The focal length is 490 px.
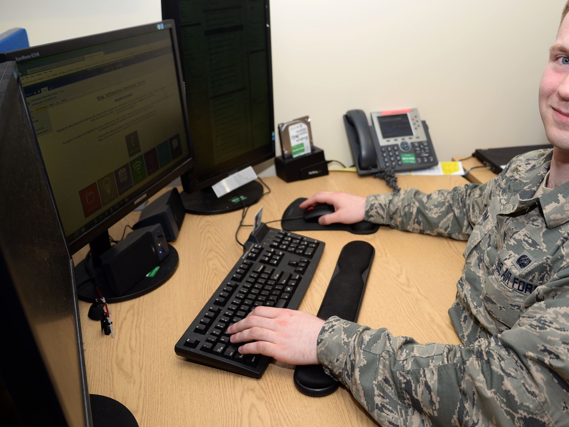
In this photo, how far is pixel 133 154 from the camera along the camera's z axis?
3.59 feet

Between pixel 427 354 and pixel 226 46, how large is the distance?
3.09 ft

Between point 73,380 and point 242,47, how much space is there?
102cm

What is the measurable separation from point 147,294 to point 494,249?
741mm

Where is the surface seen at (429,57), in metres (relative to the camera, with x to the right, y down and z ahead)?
(0.50, -0.54, 1.64)

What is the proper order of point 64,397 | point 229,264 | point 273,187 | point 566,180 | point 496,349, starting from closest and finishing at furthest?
1. point 64,397
2. point 496,349
3. point 566,180
4. point 229,264
5. point 273,187

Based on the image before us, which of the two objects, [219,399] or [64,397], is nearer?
[64,397]

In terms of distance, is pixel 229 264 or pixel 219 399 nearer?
pixel 219 399

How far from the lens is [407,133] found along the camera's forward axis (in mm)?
1670

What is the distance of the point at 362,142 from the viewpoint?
5.27 feet

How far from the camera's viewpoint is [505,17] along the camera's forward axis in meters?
1.61

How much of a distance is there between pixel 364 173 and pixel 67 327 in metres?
1.18

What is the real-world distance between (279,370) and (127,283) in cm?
40

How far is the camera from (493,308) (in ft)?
2.93

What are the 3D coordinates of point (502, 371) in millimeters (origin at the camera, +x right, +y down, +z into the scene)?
(327, 236, 703)

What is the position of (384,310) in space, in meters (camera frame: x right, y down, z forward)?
(0.21, 0.20, 1.01)

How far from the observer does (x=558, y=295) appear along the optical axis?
737mm

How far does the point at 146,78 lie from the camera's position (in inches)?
43.1

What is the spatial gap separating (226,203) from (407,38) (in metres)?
0.82

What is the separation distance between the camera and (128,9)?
4.63ft

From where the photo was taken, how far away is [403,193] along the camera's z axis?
1288 millimetres

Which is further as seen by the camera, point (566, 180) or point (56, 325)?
point (566, 180)

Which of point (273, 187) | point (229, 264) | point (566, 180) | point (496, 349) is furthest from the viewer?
point (273, 187)
